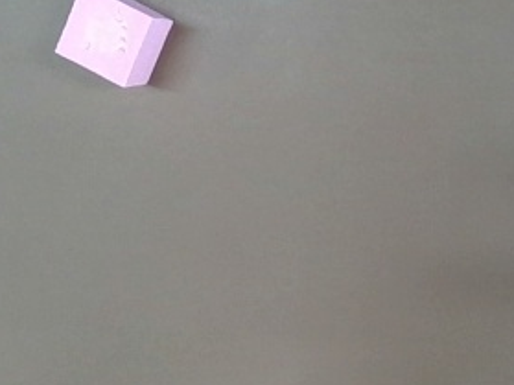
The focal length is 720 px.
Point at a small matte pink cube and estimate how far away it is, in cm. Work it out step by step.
Location: (111, 35)
Edges: (68, 17), (157, 54)
Apparent span = √((157 − 68)² + (54 − 17)²) = 96 px
Actual span ≈ 7.3 cm
Depth = focal length × actual span / apparent span = 720 × 7.3 / 96 = 54.8 cm
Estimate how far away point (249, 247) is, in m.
0.65
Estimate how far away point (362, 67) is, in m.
0.61
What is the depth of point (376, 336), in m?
0.66
